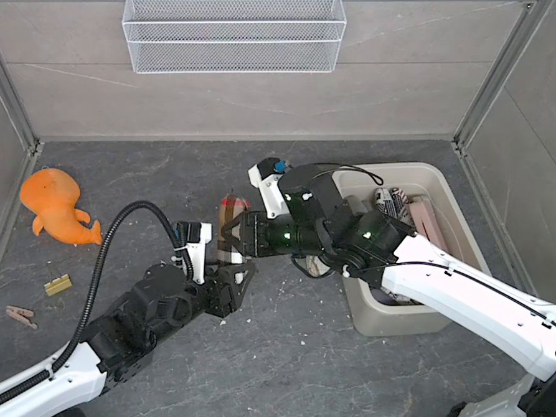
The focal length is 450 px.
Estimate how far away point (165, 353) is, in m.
0.872
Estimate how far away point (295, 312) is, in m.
0.922
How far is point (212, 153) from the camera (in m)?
1.209
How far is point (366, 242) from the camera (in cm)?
53.6
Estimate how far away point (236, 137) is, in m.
1.240
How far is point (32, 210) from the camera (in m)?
1.019
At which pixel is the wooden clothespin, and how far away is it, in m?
(24, 315), 0.912 m
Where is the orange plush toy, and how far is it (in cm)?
(52, 194), 101.6 cm
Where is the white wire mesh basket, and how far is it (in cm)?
(154, 21), 93.8 cm
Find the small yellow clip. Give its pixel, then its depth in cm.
(63, 282), 95.3 cm
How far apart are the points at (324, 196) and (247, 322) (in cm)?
44.7
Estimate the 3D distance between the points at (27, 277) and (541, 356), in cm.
90.6
